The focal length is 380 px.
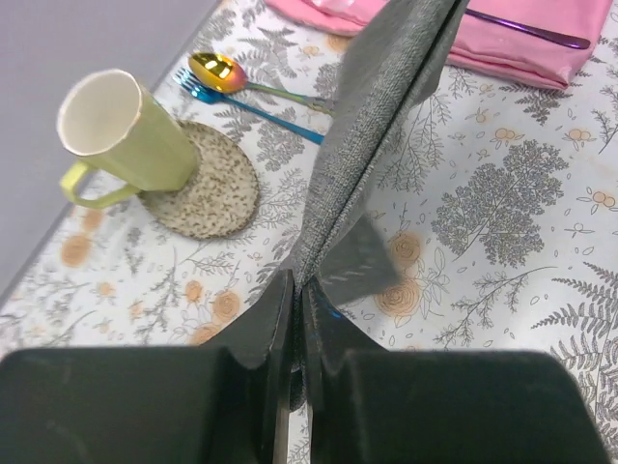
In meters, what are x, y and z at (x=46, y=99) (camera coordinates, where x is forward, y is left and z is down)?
(0.389, 0.265, -0.142)

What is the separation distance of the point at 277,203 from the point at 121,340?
0.696ft

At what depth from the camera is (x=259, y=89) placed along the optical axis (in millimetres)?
428

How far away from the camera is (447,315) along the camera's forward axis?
316 millimetres

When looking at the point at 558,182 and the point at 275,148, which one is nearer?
the point at 558,182

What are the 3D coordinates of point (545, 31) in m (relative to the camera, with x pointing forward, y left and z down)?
(0.362, -0.236, -0.197)

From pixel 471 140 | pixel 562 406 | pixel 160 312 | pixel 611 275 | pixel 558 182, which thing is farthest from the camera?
pixel 160 312

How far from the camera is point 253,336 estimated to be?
8.4 centimetres

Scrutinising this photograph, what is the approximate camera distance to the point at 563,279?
30.0 cm

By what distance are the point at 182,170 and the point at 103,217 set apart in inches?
4.83

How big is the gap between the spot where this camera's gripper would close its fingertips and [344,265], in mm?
202

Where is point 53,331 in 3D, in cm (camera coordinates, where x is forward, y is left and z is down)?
(40.7, 26.9, 10.4)

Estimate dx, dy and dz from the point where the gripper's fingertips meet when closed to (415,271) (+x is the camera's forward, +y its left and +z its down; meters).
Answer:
(0.184, -0.102, 0.013)

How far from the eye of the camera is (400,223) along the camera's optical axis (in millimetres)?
348

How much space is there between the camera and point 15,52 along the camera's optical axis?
34.8 centimetres

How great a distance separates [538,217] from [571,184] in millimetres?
41

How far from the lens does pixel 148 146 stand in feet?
1.070

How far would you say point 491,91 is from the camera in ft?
1.187

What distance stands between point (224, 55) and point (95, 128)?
0.627 feet

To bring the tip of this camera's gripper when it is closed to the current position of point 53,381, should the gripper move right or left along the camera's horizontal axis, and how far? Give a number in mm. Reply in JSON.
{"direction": "left", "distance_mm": 20}

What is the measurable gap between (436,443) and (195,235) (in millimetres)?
373

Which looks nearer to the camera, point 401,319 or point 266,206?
point 401,319

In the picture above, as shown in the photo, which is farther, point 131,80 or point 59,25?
point 59,25

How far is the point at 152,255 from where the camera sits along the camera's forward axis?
40.2 centimetres

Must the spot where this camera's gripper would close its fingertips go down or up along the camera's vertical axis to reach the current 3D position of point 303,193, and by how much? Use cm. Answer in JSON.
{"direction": "up", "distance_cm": 6.0}

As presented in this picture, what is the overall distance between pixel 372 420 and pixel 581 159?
0.382 m

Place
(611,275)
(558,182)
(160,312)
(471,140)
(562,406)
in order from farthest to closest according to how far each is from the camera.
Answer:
(160,312) → (471,140) → (558,182) → (611,275) → (562,406)
